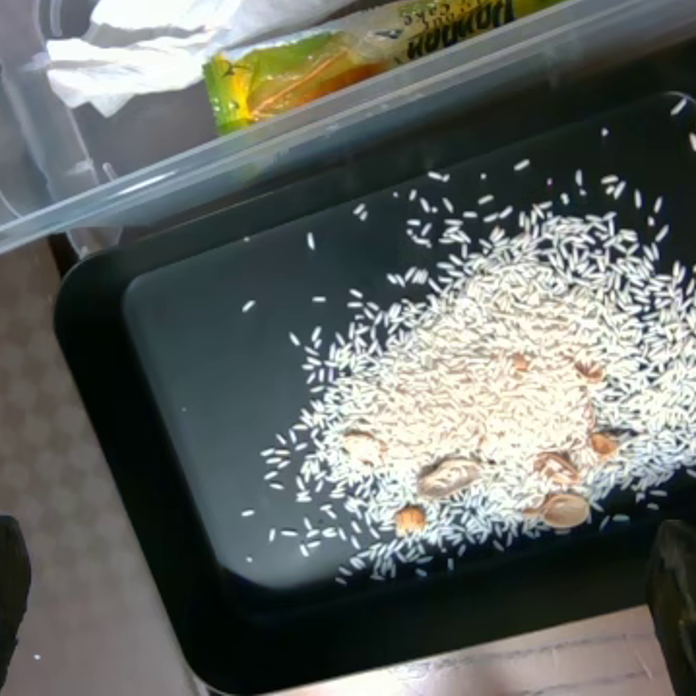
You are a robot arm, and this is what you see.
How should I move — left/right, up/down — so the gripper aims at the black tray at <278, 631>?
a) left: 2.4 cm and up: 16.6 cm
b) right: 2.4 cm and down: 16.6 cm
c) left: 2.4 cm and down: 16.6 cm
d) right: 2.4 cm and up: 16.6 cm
c) left: 2.4 cm and down: 16.6 cm
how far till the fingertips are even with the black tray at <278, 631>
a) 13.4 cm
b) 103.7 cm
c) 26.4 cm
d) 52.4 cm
a) 13.4 cm
